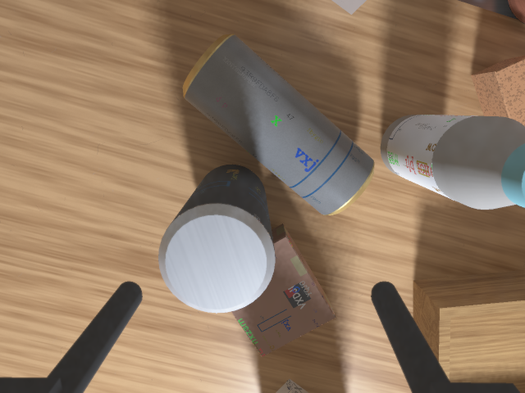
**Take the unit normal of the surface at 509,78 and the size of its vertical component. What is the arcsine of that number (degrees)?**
90

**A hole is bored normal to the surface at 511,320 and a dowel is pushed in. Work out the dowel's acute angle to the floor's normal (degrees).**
0

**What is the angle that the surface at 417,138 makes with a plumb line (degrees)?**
0

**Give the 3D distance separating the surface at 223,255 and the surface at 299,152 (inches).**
3.9

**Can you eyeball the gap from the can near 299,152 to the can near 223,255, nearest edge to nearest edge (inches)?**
0.4

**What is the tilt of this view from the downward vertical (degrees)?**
13

